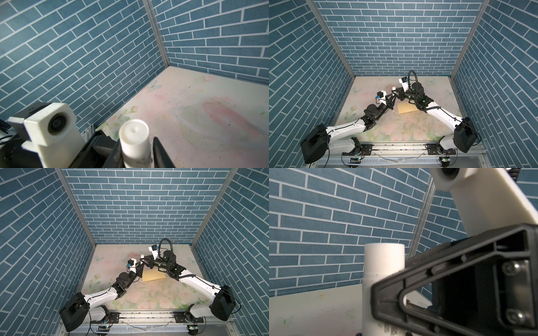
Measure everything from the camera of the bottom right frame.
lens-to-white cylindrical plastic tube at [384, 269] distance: 75 mm
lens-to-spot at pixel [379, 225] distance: 669 mm
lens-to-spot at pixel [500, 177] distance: 100 mm
